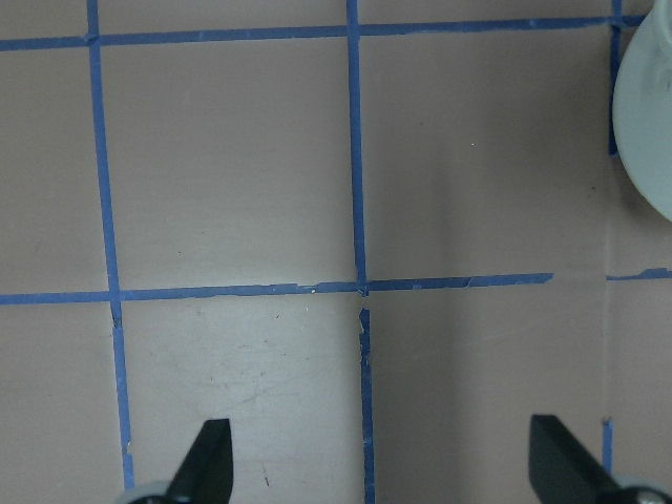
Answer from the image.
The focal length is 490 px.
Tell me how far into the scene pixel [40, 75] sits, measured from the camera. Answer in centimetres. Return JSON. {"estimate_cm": 45.0}
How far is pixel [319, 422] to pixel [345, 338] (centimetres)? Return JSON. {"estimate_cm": 8.9}
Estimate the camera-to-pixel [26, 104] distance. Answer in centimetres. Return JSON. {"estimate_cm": 45.2}
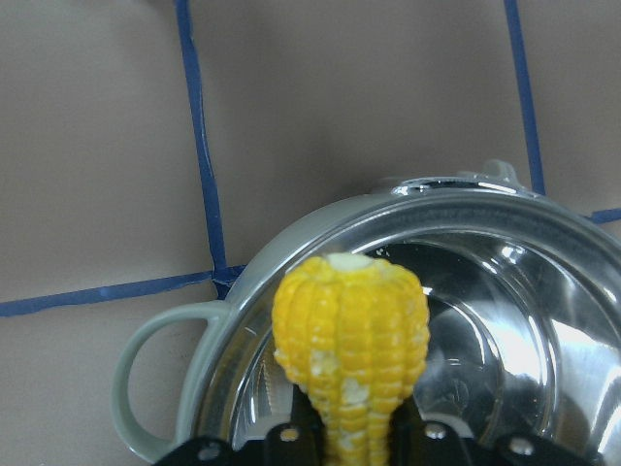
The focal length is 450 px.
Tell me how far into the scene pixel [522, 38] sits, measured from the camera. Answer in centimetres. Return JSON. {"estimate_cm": 33.6}
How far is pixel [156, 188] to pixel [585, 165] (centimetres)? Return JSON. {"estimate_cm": 31.8}
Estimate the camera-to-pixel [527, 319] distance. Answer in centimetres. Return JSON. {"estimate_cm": 27.6}
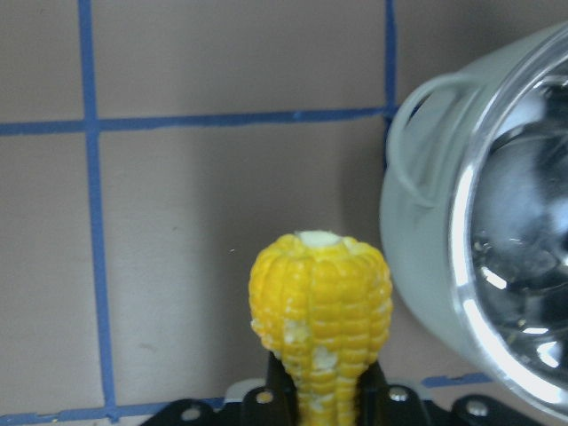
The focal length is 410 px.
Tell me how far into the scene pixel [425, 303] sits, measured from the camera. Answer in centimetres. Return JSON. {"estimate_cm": 26.5}
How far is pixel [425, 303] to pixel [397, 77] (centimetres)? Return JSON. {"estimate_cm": 19.0}
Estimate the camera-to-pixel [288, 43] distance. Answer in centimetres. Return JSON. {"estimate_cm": 33.6}
